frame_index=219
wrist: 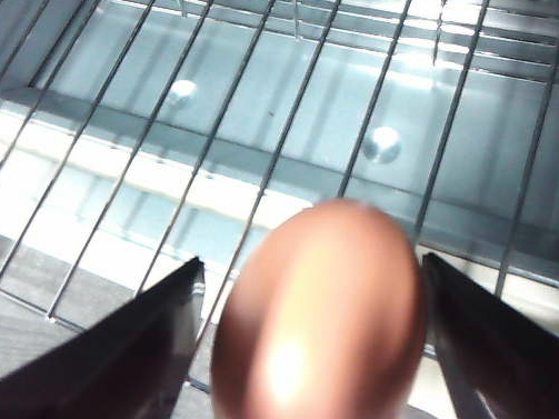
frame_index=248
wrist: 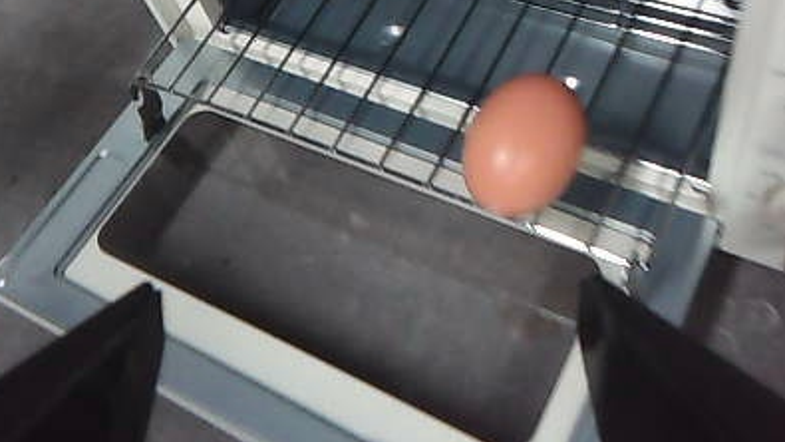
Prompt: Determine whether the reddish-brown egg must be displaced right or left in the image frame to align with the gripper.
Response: left

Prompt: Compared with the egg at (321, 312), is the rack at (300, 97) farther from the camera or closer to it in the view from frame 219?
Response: farther

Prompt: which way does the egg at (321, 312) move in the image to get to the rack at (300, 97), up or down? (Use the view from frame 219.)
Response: up

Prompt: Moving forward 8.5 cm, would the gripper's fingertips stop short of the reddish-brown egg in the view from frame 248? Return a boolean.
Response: true

